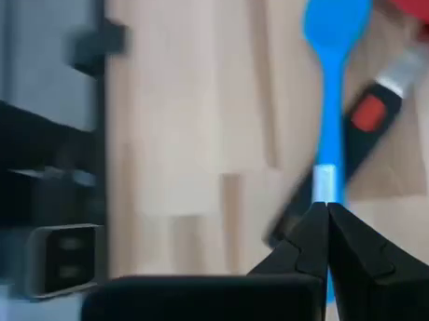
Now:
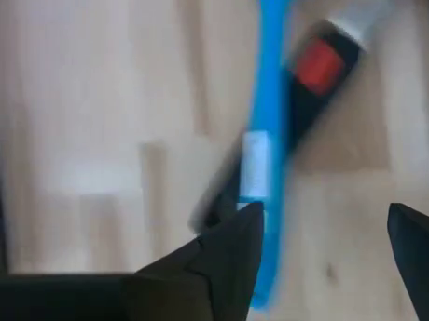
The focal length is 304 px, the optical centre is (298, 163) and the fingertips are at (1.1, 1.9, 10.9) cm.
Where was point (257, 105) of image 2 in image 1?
[321, 144]
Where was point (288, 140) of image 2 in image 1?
[345, 171]
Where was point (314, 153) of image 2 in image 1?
[365, 182]
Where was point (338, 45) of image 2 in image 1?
[383, 98]
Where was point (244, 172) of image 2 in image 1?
[315, 196]
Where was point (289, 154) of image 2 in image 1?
[346, 183]
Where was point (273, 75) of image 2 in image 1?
[334, 118]
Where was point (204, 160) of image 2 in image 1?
[273, 188]
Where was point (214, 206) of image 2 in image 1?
[279, 225]
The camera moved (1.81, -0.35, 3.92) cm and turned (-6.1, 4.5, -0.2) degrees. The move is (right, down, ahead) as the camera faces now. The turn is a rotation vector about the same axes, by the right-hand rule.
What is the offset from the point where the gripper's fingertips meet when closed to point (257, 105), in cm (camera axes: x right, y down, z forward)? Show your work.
Same point in image 1: (321, 144)
Lens distortion: small
With the camera's turn undone = (321, 144) rotated by (6.1, -4.5, 0.2) degrees = (297, 111)
Disparity in x = 297 - 257 = 40 px
Pixels from centre = 297 - 298 = -1 px
Depth = (focal length · move right - pixels from centre · move ahead) / disparity = (304 · 1.81 - (-1) · 3.92) / 40 = (550.24 - (-3.92)) / 40 = 554.16 / 40 = 13.9 cm
Right of the camera = (x - centre x) · depth / focal length = (257 - 298) · 13.9 / 304 = -1.9 cm
Down from the camera = (y - centre y) · depth / focal length = (105 - 163) · 13.9 / 304 = -2.7 cm
Offset = (right, down, depth) - fingertips = (-1.9, -2.7, 13.9) - (1.1, 1.9, 10.9) = (-3.0, -4.6, 3.0) cm
If I closed now, would that point be between the fingertips? no
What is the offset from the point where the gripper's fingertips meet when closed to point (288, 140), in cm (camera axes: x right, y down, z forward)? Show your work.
Same point in image 1: (345, 171)
Lens distortion: small
With the camera's turn undone = (345, 171) rotated by (6.1, -4.5, 0.2) degrees = (321, 139)
Disparity in x = 321 - 288 = 33 px
Pixels from centre = 321 - 298 = 23 px
Depth = (focal length · move right - pixels from centre · move ahead) / disparity = (304 · 1.81 - 23 · 3.92) / 33 = (550.24 - 90.16) / 33 = 460.08 / 33 = 13.9 cm
Right of the camera = (x - centre x) · depth / focal length = (288 - 298) · 13.9 / 304 = -0.5 cm
Down from the camera = (y - centre y) · depth / focal length = (140 - 163) · 13.9 / 304 = -1.1 cm
Offset = (right, down, depth) - fingertips = (-0.5, -1.1, 13.9) - (1.1, 1.9, 10.9) = (-1.6, -3.0, 3.0) cm
If I closed now, would that point be between the fingertips? no
